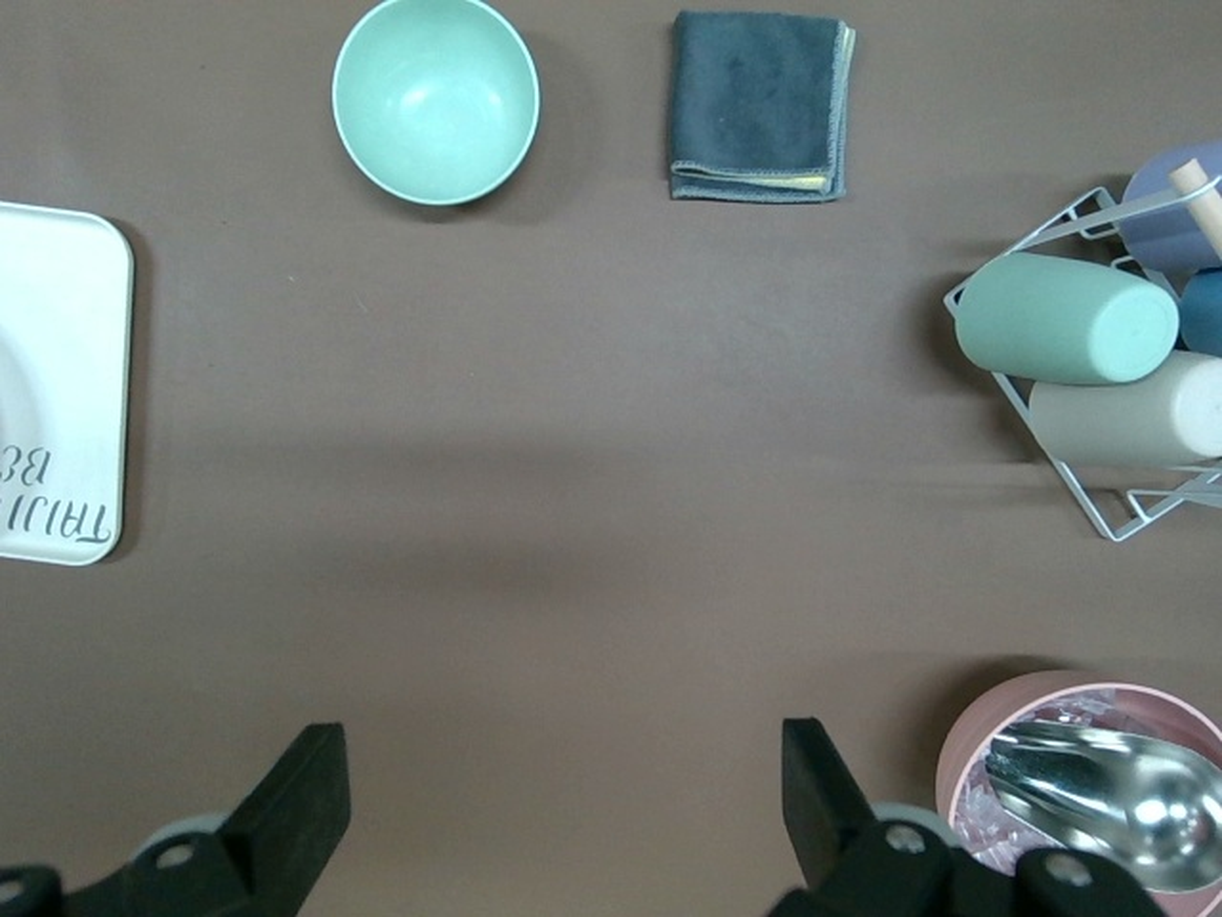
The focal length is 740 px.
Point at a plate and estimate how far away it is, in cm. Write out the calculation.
Pixel: (65, 262)
Edge pixels: (66, 211), (66, 562)
Size in the image = 562 - 211 = 351 px
Real size ≈ 26.7 cm
Depth = focal length × real size / size in the image = 740 × 26.7 / 351 = 56.3 cm
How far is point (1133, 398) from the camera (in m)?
0.414
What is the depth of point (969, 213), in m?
0.531
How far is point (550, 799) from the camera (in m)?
0.592
